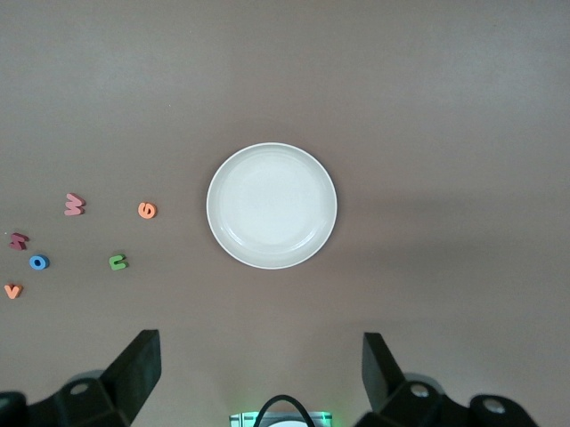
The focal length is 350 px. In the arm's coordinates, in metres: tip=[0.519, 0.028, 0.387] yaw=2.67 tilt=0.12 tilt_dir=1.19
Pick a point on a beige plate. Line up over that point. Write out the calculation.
Beige plate: at (272, 205)
Spot straight below the gripper: (274, 194)
Gap right in the picture ≈ -0.005 m
Gap up in the picture ≈ -0.017 m
Picture right, in the arm's axes = (cos(yaw), sin(yaw)) = (cos(2.67), sin(2.67)) = (-0.891, 0.454)
Picture up, in the arm's axes = (-sin(yaw), cos(yaw)) = (-0.454, -0.891)
Move = gap right * picture right + gap up * picture up = -0.005 * (-0.891, 0.454) + (-0.017) * (-0.454, -0.891) = (0.012, 0.013) m
New position = tip + move = (0.519, 0.028) + (0.012, 0.013) = (0.531, 0.041) m
Length of the move = sqrt(0.012^2 + 0.013^2) = 0.018 m
Lined up before the move (within 0.02 m)? 0.018 < 0.02, so yes
